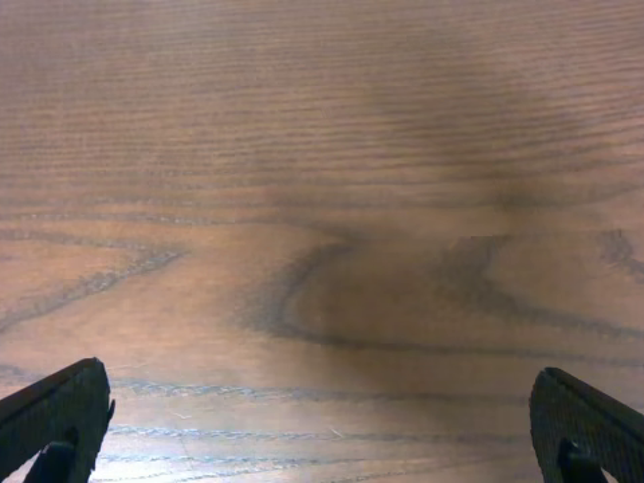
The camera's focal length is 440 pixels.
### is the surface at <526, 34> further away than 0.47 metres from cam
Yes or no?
No

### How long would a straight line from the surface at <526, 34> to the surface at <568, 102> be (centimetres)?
Approx. 4.9 centimetres

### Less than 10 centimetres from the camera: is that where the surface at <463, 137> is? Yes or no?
No

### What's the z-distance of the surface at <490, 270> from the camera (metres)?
Approx. 0.207 metres

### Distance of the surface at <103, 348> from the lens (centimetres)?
Approx. 19.6 centimetres

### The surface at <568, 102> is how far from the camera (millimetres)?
Approx. 235 millimetres

